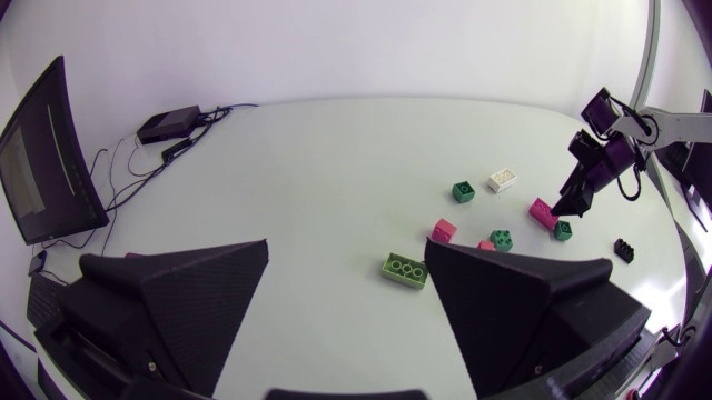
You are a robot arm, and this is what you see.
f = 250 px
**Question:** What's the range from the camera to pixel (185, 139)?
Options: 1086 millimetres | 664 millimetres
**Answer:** 664 millimetres

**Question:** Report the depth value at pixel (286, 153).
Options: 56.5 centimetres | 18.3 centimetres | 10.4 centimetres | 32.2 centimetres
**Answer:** 56.5 centimetres

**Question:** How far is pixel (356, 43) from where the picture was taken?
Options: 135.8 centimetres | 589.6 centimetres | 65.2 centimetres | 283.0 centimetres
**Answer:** 65.2 centimetres

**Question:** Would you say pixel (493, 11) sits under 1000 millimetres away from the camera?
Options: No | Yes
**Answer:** Yes

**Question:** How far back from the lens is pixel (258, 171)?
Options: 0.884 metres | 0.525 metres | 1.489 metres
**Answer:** 0.525 metres

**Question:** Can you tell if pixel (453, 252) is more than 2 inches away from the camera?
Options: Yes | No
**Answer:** Yes

